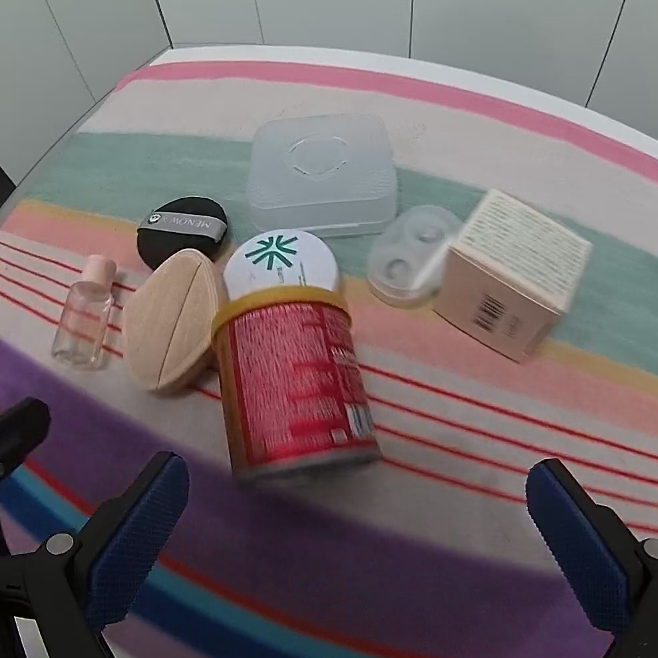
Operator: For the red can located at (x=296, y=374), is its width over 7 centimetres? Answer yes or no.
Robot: No
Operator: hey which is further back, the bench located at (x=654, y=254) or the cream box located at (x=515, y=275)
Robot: The bench
